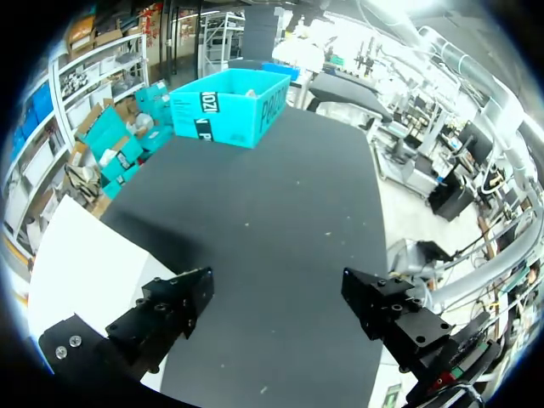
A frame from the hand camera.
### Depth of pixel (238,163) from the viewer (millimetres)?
about 447 mm

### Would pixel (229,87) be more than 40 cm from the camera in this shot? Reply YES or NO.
YES

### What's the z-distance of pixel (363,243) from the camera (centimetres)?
about 35.5 cm

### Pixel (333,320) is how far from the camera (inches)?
about 10.0 in

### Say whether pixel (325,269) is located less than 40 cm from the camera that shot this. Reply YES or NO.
YES

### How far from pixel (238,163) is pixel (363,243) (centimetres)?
about 35.8 cm

